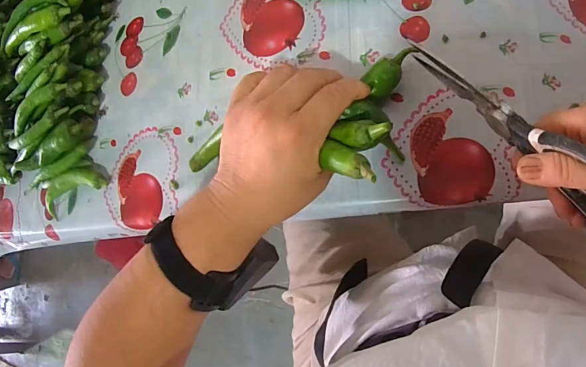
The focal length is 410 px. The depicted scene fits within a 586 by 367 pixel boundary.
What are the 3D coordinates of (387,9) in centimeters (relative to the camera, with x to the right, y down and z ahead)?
(7.5, -15.3, 32.3)

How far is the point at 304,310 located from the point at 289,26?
1.105ft

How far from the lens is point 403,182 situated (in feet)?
1.001

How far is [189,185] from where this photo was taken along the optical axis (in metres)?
0.373

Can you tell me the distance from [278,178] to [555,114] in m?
0.185

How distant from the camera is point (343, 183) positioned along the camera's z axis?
1.050 ft

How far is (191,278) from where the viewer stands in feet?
0.895

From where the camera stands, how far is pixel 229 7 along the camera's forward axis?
37.7cm

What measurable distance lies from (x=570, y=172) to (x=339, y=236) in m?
0.362

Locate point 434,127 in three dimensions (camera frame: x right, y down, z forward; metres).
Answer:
(0.109, -0.045, 0.300)

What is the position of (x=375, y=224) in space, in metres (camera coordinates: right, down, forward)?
(0.123, 0.062, 0.598)

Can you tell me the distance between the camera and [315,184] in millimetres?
276

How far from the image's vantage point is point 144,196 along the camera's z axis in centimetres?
38.9

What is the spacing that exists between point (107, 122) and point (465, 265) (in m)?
0.398

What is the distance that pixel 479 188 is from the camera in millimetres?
285

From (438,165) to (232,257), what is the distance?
16.8 cm

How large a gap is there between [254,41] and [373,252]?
12.32 inches

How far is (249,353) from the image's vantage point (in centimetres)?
113.0
